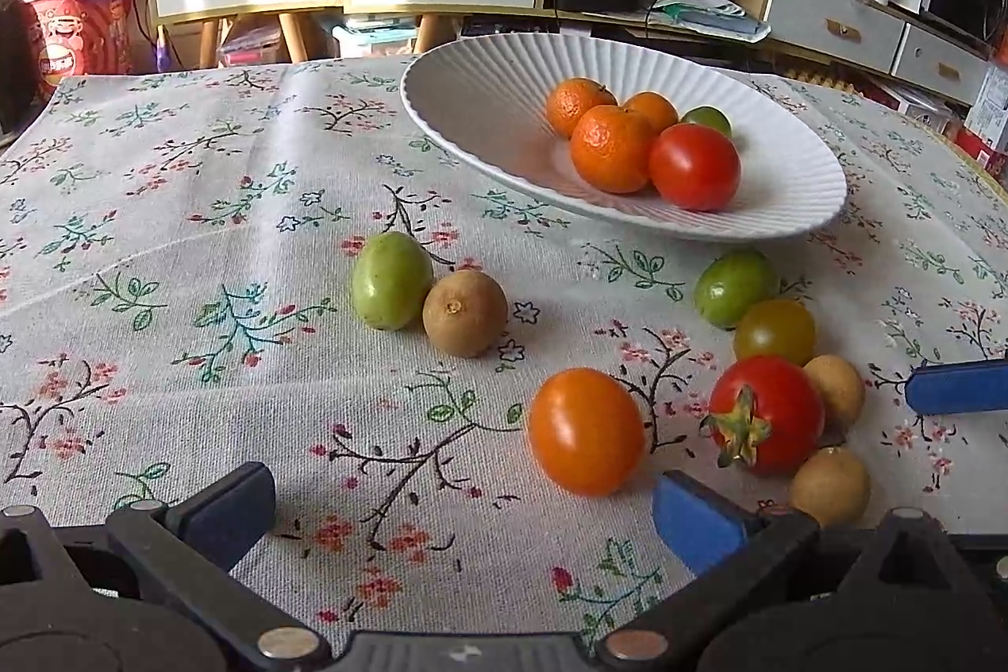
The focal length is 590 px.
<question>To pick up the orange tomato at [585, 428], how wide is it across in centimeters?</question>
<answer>3.2cm.</answer>
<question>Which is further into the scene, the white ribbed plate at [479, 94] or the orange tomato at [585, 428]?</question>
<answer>The white ribbed plate.</answer>
